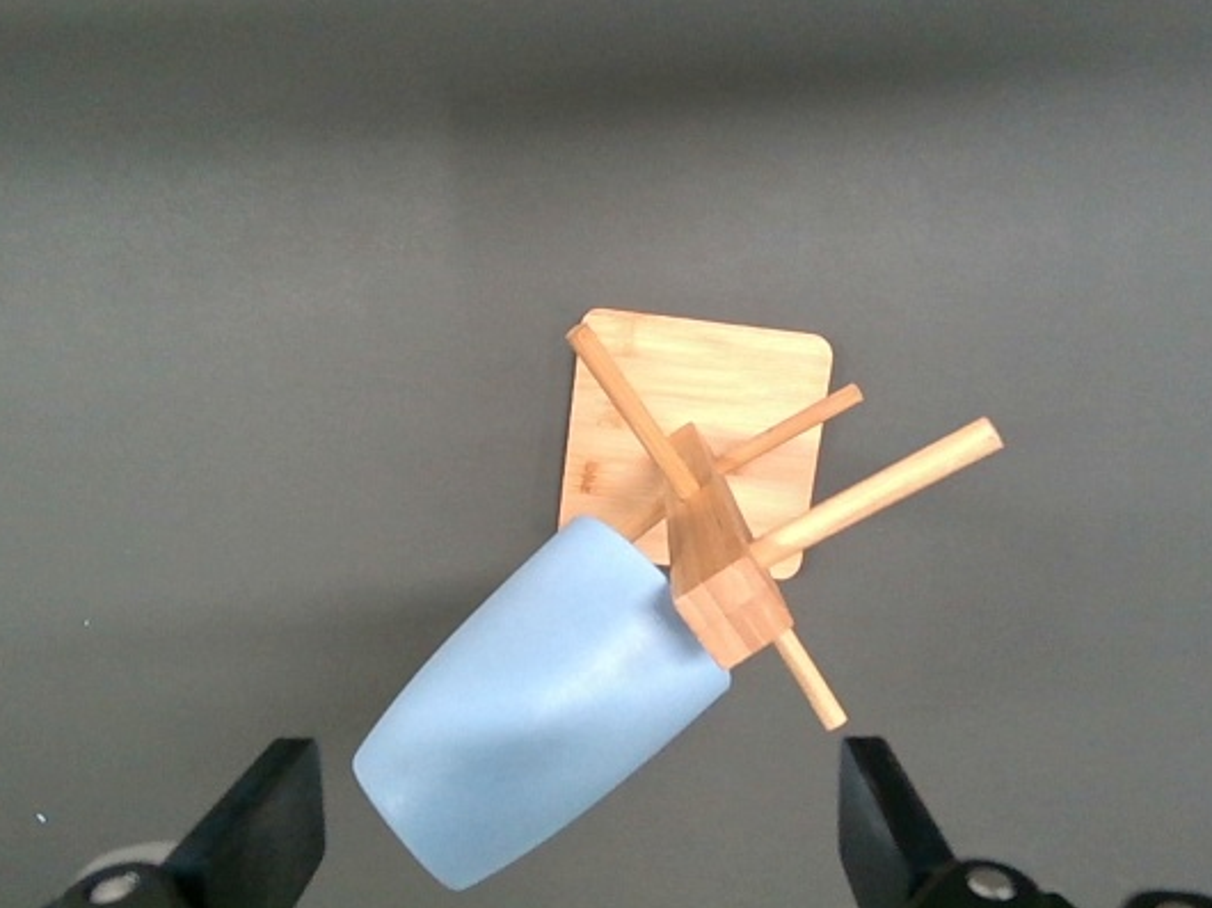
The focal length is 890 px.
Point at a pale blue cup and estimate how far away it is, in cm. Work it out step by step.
Location: (577, 671)
Edges: (395, 831), (668, 588)
Size in the image = √((668 - 395)² + (831 - 588)²) = 365 px
True size ≈ 11.2 cm
Distance from the camera = focal length × true size / size in the image = 890 × 11.2 / 365 = 27.3 cm
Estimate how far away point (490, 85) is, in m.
0.56
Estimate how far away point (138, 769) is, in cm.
62.3
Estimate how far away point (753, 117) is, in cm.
55.4
